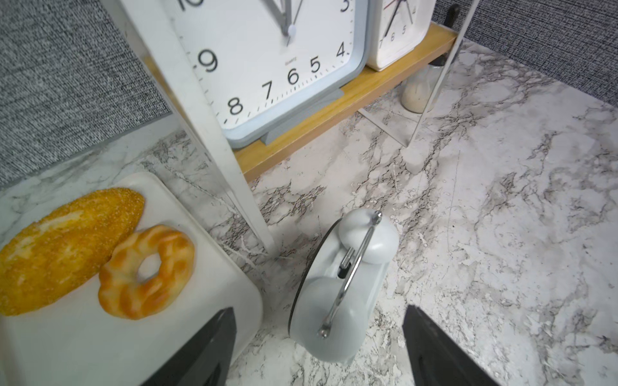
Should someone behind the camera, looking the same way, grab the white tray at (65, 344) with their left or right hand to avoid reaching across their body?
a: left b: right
a
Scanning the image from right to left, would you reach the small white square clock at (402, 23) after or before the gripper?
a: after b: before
b
